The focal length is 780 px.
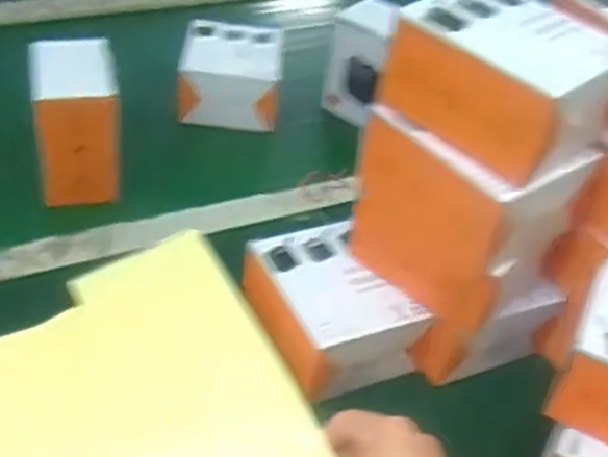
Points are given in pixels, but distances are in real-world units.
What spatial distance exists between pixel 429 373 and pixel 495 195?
0.18m

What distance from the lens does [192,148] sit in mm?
822

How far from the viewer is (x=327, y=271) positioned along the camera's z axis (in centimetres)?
57.4

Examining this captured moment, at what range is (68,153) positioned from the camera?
2.197 feet

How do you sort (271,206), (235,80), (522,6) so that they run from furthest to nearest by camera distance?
(235,80)
(271,206)
(522,6)

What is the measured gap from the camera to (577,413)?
0.49 metres

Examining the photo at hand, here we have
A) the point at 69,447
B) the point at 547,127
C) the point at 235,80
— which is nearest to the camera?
the point at 547,127

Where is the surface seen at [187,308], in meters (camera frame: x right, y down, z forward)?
(-0.092, 0.063, 0.614)

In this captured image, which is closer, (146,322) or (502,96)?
(502,96)

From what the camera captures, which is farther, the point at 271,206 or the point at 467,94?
the point at 271,206

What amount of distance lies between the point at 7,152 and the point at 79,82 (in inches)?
9.12

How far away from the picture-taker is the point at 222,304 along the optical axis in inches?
24.45

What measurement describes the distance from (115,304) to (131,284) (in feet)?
0.07

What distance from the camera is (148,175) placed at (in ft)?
2.65

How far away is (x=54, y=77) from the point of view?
2.147 ft

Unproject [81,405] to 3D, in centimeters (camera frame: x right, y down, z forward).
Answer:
(-16.3, 13.0, 56.6)

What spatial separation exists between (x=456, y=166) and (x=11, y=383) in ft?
1.12

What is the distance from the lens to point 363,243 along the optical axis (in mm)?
571

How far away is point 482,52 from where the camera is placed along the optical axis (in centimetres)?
44.7

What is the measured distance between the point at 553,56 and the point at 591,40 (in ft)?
0.12

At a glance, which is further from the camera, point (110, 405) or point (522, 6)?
point (110, 405)

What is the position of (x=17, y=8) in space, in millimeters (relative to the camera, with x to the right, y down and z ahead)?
(-374, -286, 1012)

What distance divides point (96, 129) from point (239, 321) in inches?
8.49
